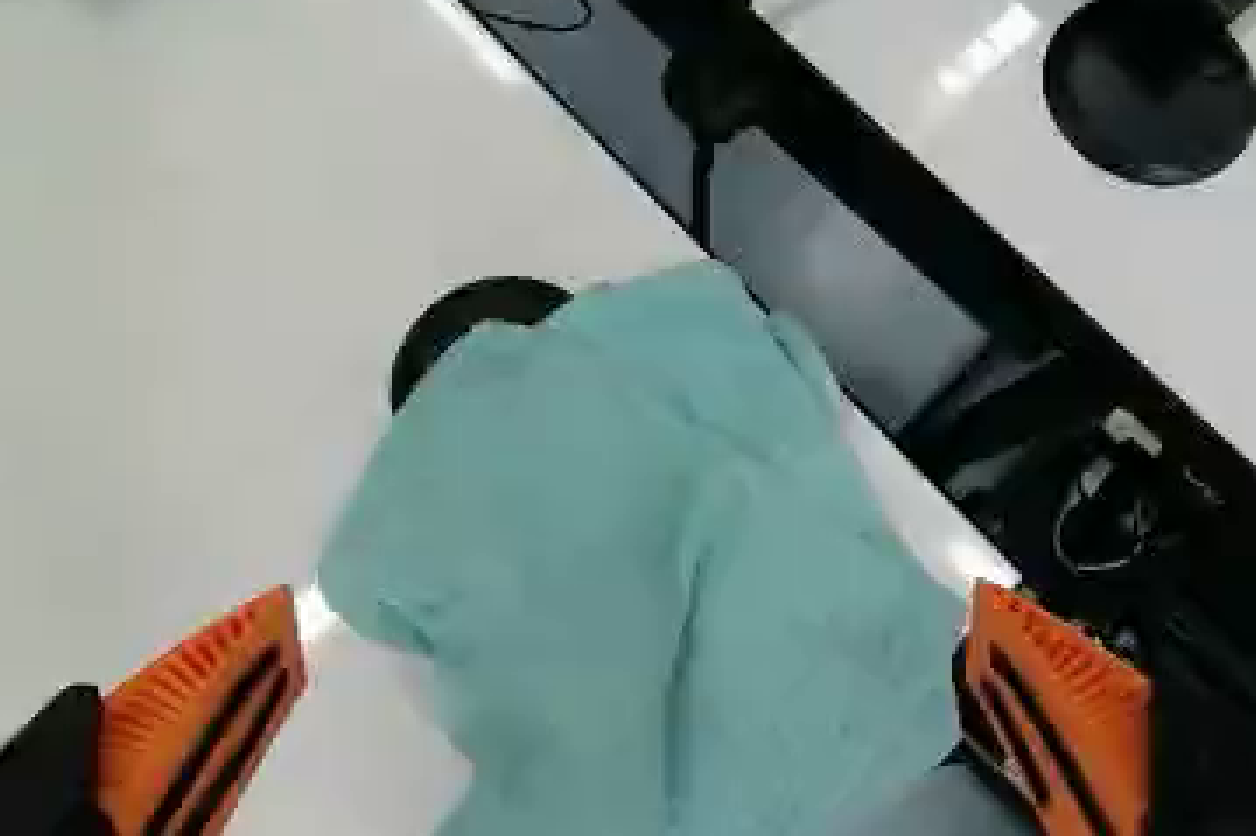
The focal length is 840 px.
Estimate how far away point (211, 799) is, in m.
0.145
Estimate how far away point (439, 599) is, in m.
0.289
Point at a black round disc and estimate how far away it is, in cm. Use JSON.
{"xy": [1149, 89], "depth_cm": 34.8}
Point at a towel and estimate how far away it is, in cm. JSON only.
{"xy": [614, 512], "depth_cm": 29.5}
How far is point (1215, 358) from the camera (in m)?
0.329
